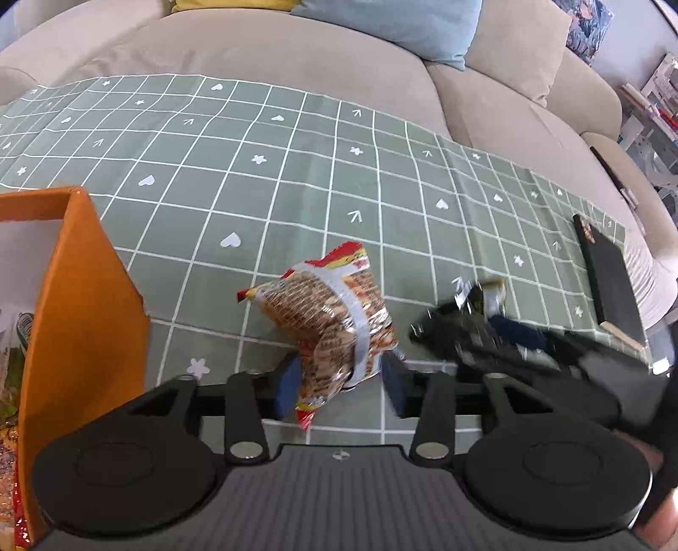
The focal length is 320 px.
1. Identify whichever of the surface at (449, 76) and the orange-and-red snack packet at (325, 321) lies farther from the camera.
surface at (449, 76)
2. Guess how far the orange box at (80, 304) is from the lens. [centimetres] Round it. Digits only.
9
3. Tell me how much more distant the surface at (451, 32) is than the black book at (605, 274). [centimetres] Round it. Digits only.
20
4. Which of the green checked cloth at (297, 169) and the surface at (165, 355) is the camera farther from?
green checked cloth at (297, 169)
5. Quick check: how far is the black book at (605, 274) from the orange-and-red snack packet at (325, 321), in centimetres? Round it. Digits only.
44
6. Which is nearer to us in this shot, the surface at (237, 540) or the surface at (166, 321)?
surface at (237, 540)
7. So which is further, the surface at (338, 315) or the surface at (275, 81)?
surface at (275, 81)
